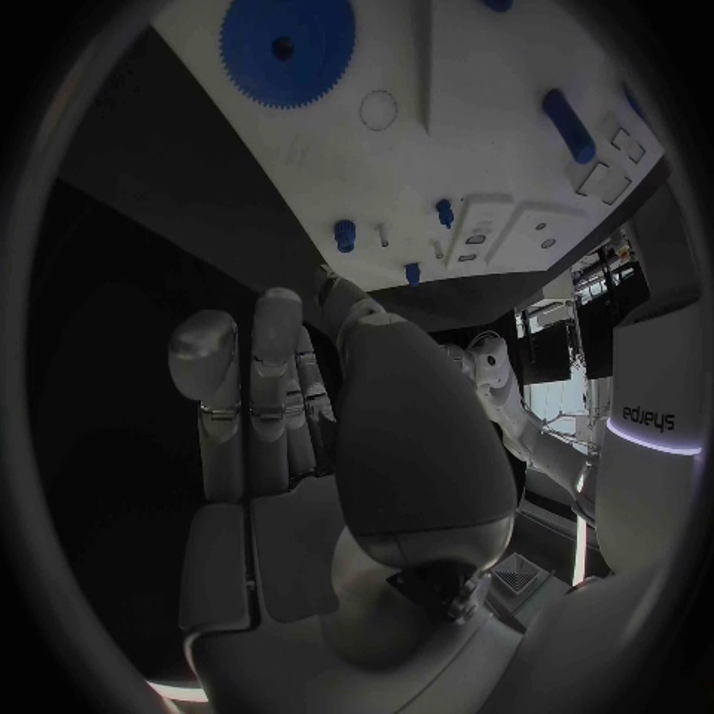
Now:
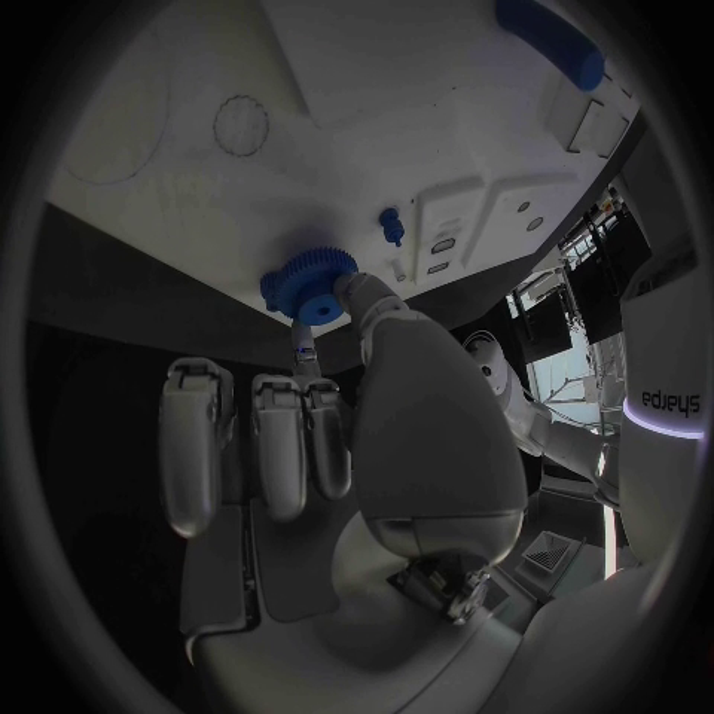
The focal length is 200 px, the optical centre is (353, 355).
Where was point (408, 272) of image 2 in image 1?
[445, 254]
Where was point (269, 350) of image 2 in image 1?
[307, 298]
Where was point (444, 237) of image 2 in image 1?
[478, 232]
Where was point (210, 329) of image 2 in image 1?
[268, 259]
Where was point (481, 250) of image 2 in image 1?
[502, 253]
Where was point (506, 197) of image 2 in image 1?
[528, 215]
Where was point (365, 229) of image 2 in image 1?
[425, 210]
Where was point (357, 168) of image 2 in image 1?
[435, 166]
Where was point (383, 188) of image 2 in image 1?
[446, 184]
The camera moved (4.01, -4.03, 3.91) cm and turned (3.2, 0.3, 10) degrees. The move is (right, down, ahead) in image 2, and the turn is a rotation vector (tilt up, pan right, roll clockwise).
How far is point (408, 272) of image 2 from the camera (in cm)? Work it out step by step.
In image 1: (445, 254)
Lens distortion: too large to triangulate
Depth ≈ 20.8 cm
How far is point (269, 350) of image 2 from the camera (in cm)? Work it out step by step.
In image 1: (307, 298)
Lens distortion: too large to triangulate
Depth ≈ 30.9 cm
